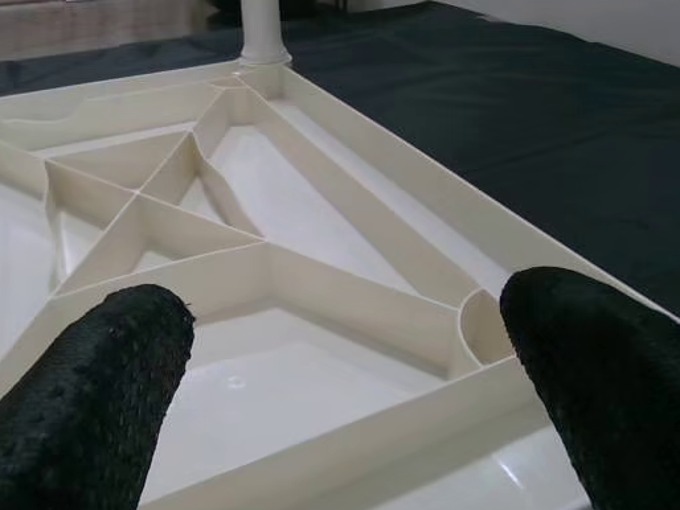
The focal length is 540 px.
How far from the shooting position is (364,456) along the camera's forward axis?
0.166 meters

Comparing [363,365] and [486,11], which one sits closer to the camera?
[363,365]

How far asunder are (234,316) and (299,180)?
0.141m

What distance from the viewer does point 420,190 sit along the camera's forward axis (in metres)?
0.317

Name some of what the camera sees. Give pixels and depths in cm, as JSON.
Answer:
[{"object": "ribbed underside", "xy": [271, 201], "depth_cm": 33.3}]

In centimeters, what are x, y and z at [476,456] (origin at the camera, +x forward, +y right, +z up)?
(17.4, 4.4, -6.5)

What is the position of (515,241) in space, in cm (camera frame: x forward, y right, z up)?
(25.4, 8.1, 0.6)

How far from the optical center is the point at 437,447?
0.581ft

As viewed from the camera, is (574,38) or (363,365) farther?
(574,38)

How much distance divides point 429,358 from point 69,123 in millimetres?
338

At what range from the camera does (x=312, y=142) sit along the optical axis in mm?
401

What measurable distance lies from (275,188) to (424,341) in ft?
0.568

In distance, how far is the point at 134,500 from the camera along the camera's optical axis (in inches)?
2.87

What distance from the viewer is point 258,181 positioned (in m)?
0.358

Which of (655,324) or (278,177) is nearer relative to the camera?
(655,324)

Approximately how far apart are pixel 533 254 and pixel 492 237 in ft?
0.086

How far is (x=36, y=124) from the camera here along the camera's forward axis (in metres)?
0.386

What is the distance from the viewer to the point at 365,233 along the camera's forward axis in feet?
0.952
